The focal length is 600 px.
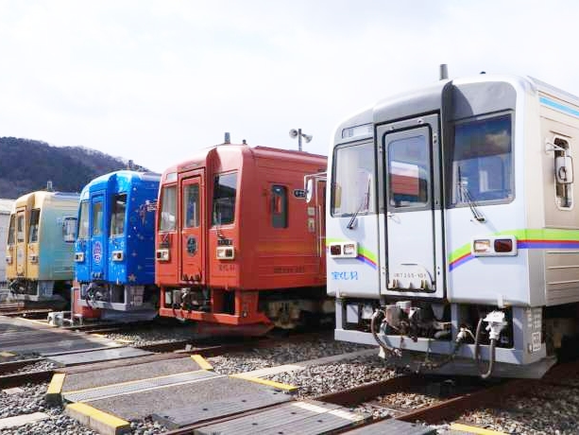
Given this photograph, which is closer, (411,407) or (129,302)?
(411,407)

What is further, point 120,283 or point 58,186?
point 58,186

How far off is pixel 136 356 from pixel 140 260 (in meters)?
3.68

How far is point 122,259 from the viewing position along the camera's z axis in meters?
11.9

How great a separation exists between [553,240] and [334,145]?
280 centimetres

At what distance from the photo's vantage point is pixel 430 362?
244 inches

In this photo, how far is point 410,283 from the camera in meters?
6.27

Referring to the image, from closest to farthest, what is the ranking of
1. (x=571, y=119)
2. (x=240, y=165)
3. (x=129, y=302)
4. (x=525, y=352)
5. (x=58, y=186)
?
(x=525, y=352), (x=571, y=119), (x=240, y=165), (x=129, y=302), (x=58, y=186)

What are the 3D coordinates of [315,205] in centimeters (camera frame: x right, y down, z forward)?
(46, -21, 1051)

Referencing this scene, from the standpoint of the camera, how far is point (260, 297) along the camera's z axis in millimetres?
10010

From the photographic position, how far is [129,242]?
472 inches

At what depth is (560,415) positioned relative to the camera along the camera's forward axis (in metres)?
5.58

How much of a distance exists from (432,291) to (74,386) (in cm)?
400

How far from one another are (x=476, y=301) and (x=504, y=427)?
1.15 meters

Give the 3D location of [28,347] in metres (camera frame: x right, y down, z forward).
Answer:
(-4.47, 2.23, 10.18)

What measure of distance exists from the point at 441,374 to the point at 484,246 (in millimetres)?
2123

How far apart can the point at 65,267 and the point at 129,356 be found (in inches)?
350

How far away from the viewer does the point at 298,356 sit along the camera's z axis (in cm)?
876

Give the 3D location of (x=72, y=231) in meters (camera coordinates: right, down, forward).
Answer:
(-5.66, 0.36, 15.47)

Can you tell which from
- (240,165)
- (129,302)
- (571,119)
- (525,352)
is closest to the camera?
(525,352)

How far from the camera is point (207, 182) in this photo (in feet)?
32.3

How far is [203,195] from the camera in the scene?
989 centimetres
